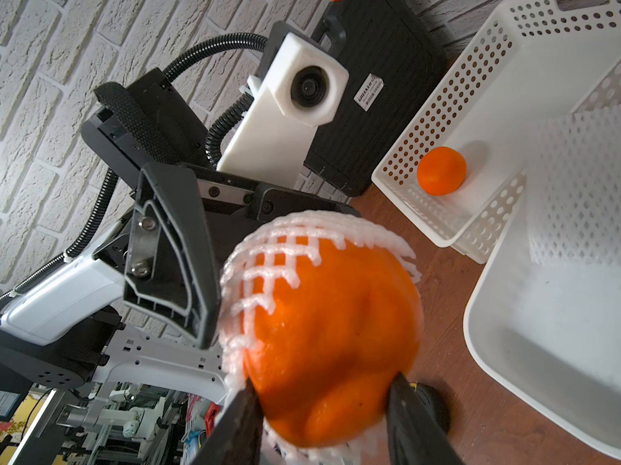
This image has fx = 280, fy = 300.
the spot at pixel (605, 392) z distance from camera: 8.5 inches.
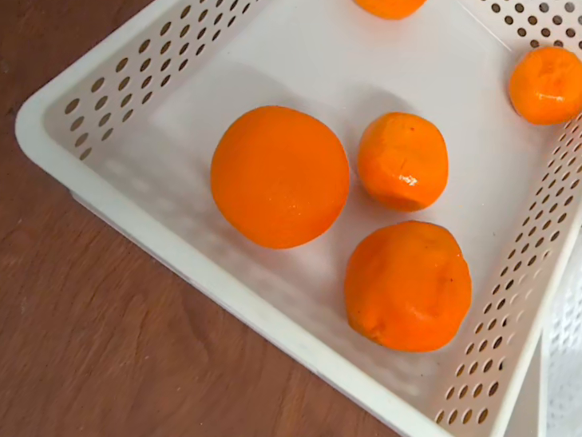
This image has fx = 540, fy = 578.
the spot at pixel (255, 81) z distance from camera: 14.9 inches.
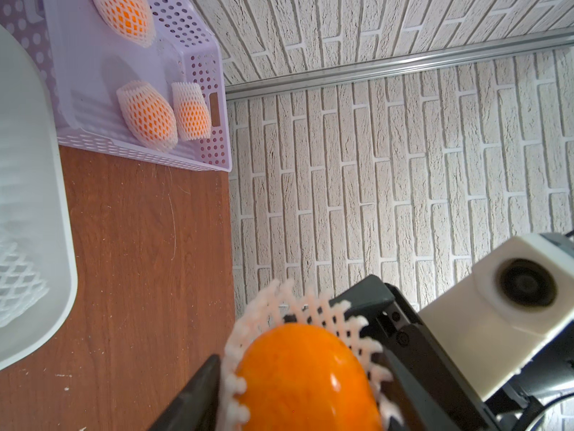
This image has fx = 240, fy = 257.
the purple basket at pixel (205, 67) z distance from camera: 20.7 inches.
